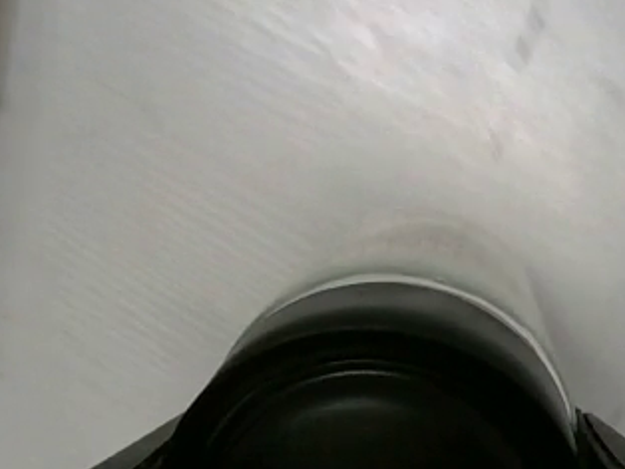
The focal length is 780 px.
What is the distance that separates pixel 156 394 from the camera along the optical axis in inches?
11.26

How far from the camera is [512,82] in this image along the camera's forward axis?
255 millimetres

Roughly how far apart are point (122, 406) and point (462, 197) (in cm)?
14.3

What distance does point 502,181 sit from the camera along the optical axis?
0.258 meters

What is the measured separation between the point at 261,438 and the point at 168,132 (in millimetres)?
183

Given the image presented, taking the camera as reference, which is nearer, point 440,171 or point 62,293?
point 440,171

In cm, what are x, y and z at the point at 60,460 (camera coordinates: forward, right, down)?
(29.5, -9.3, 8.4)

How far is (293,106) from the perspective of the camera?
270 mm

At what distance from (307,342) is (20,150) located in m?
0.206

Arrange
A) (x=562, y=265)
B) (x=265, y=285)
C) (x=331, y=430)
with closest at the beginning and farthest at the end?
(x=331, y=430) → (x=562, y=265) → (x=265, y=285)

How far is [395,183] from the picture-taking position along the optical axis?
0.869ft

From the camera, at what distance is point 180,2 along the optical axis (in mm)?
275

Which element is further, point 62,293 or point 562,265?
point 62,293

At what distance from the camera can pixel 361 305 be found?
0.399ft

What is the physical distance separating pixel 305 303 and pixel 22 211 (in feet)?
0.620

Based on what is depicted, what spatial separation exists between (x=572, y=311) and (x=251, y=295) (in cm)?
11.1

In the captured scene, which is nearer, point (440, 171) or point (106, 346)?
point (440, 171)

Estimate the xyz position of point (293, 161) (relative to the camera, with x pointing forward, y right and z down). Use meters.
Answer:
(0.271, -0.006, -0.024)

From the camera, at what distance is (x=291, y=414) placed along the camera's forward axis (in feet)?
0.364

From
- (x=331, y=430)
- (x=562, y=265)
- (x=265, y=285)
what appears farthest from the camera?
(x=265, y=285)

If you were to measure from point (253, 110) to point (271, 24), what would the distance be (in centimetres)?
2.8

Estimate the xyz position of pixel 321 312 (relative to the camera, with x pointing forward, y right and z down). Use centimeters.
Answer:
(12.1, 0.1, 1.2)

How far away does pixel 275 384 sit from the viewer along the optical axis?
113mm
